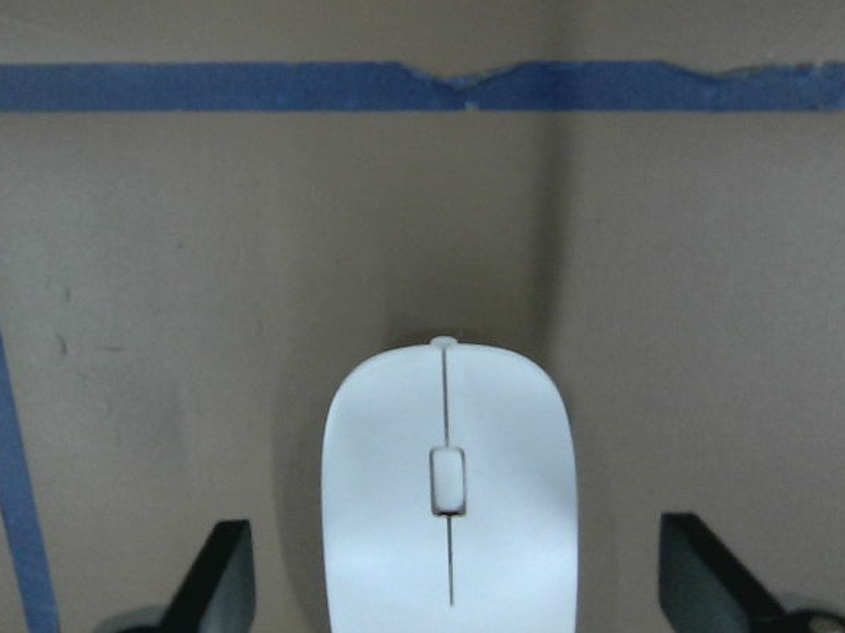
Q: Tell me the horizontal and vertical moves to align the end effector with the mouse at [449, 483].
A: 0.1 inches to the left and 0.7 inches up should do it.
